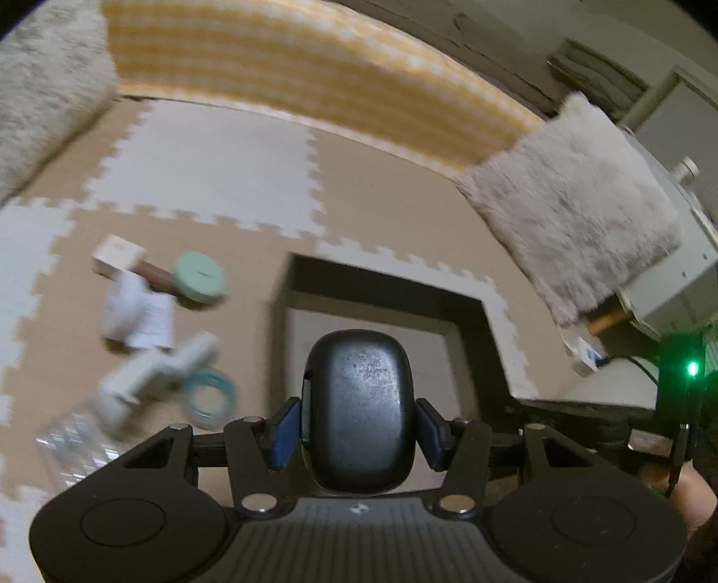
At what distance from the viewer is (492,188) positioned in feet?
1.881

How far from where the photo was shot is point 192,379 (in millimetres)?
225

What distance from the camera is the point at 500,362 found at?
285mm

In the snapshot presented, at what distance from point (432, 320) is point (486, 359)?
73mm

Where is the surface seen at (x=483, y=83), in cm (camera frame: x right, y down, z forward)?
(22.7, -44.1, 45.4)

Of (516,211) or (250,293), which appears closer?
(250,293)

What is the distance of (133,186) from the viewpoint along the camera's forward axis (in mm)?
292

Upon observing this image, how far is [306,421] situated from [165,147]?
0.421 meters

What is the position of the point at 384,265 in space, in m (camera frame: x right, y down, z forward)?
(0.033, -0.075, 0.398)

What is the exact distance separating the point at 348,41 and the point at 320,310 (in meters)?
0.412

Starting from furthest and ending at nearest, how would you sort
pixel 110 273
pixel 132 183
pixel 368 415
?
pixel 132 183 → pixel 110 273 → pixel 368 415

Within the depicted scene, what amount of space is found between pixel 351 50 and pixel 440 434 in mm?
525

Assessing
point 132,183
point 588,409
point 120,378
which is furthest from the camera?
point 132,183

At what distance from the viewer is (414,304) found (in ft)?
1.042

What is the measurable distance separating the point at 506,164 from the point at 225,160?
506 mm

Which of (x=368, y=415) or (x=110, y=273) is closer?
(x=368, y=415)

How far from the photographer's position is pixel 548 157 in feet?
1.598

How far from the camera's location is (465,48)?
45.46 inches

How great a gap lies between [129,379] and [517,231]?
0.607m

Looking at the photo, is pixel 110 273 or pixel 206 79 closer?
pixel 110 273

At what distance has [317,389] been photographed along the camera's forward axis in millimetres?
129

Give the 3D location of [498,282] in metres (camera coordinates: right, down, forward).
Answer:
(0.226, -0.072, 0.503)

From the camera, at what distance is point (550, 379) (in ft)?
1.446
